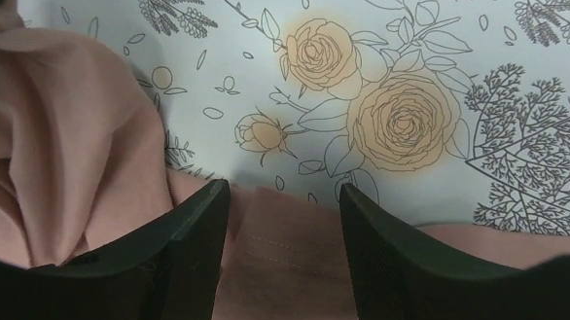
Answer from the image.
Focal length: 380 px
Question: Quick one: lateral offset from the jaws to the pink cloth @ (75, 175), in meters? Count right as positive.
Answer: -0.075

